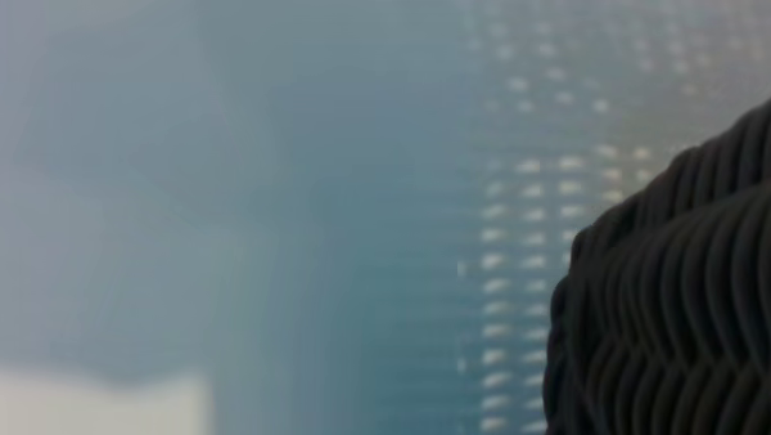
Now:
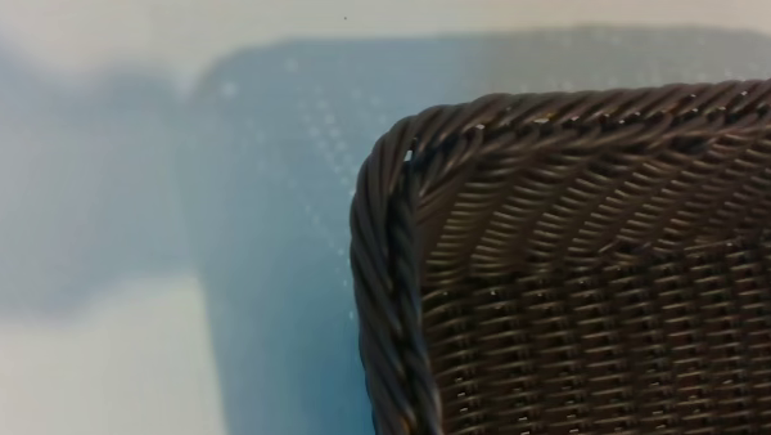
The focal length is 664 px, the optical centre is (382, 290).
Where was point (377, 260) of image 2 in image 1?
moved
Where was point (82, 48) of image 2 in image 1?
out of view
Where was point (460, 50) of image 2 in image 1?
out of view
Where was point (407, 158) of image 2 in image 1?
moved
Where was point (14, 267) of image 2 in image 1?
out of view
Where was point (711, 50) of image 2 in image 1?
out of view
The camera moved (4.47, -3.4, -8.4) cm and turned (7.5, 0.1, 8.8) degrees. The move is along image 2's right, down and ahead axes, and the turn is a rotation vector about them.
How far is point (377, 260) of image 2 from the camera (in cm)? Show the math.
Same point in image 1: it moved, so can't triangulate
Estimated depth ≈ 9.4 cm
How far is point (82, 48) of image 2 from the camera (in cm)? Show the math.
Same point in image 1: out of view, so can't triangulate
Estimated depth ≈ 12.2 cm
